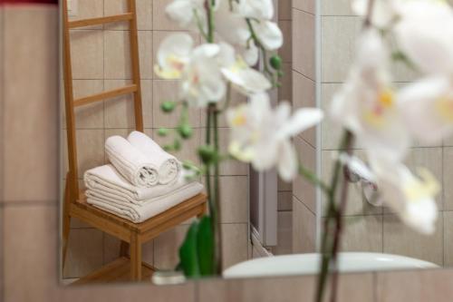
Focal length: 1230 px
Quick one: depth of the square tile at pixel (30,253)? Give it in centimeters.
124.2cm or so.
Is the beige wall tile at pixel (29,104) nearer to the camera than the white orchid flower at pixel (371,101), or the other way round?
It's the white orchid flower.
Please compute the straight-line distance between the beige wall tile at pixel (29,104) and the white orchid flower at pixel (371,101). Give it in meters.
That's roughly 0.393m.
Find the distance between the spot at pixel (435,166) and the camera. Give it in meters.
Around 1.301m.
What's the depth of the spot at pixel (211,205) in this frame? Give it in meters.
That's 1.254m.
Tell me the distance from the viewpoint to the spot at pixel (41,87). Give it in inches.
Maybe 48.6in.
